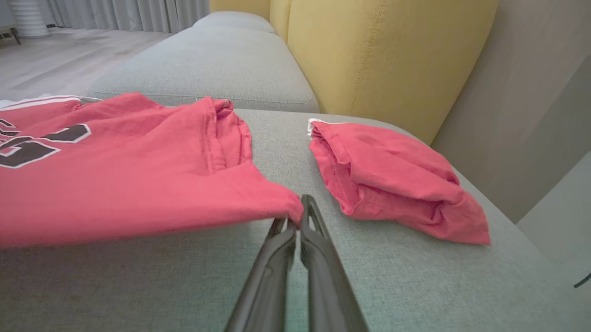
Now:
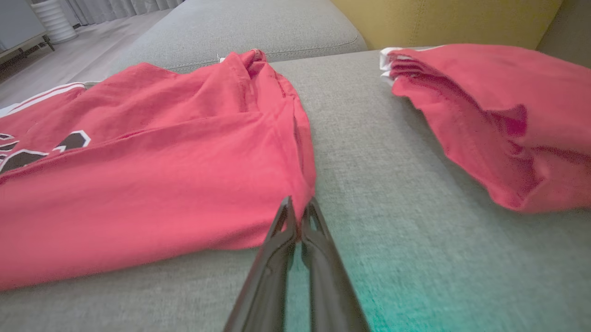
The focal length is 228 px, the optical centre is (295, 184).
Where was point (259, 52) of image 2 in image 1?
[228, 102]
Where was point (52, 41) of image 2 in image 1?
[20, 35]
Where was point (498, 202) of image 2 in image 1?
[344, 211]
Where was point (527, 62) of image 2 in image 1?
[386, 140]
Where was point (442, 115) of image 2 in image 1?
[325, 163]
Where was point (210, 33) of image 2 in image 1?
[193, 73]
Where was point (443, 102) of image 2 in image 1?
[328, 156]
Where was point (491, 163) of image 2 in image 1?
[345, 192]
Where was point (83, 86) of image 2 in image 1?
[79, 100]
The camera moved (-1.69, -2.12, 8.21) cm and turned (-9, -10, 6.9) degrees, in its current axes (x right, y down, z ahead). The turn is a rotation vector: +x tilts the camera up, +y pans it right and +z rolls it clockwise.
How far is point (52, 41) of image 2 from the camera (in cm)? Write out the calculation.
Match in image 1: (20, 35)
Lens distortion: too large to triangulate
Depth ≈ 214.8 cm
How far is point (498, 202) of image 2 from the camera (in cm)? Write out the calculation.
Match in image 1: (344, 211)
Lens distortion: small
Corrected for the turn = (344, 211) rotated by (9, 10, -6.9) degrees = (388, 167)
Shift in x = 388 - 498 = -110 px
Pixels from centre = 388 - 295 = 93 px
Depth = (focal length · move right - pixels from centre · move ahead) / shift = (228 · (-1.69) - 93 · 8.21) / (-110) = (-385.32 - 763.53) / (-110) = -1148.85 / (-110) = 10.4 cm
